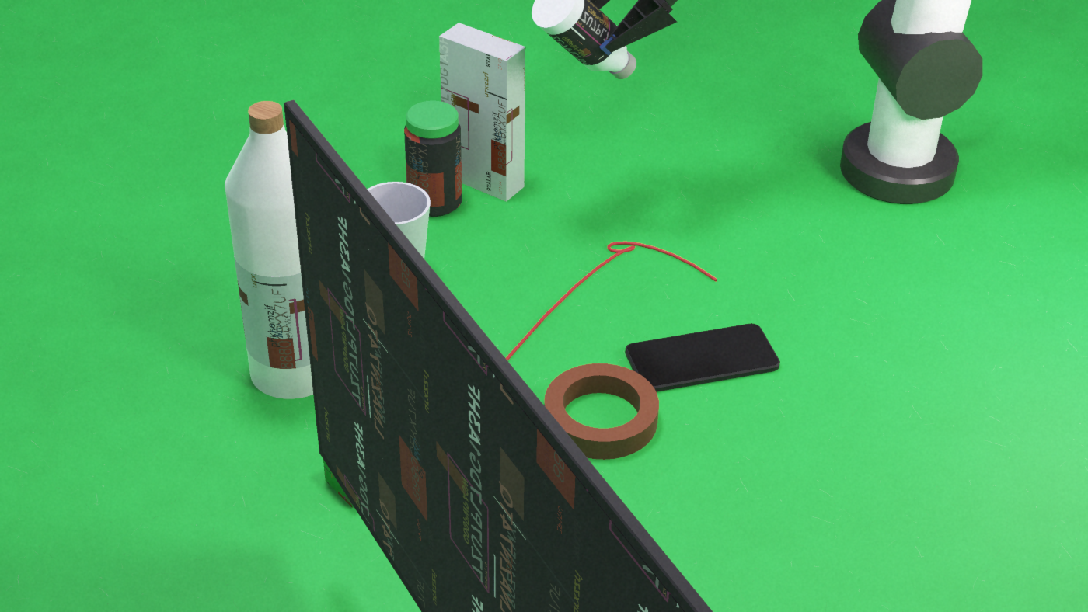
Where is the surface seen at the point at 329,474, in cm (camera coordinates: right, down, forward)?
(-20.0, 15.7, 149.9)

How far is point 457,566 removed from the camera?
1113 mm

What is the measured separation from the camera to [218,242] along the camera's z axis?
179.5 cm

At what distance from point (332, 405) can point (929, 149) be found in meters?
0.890

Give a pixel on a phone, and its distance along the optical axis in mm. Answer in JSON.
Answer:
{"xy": [703, 356], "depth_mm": 1647}

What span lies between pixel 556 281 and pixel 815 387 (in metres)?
0.309

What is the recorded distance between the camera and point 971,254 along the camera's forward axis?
70.92 inches

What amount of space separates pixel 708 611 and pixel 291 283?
0.805m

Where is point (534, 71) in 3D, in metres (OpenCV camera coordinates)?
(-0.013, -0.304, 2.087)

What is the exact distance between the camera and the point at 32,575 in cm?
141.9

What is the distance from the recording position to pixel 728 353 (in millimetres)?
1652

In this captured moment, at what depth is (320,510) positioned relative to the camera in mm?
1485

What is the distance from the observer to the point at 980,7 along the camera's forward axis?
223.8 cm

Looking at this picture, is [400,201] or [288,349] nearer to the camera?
[288,349]

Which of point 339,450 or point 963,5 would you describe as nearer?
point 339,450

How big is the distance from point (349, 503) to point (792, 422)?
0.441 m

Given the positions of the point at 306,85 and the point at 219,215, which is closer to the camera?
the point at 219,215

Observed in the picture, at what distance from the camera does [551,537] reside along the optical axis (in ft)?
3.061
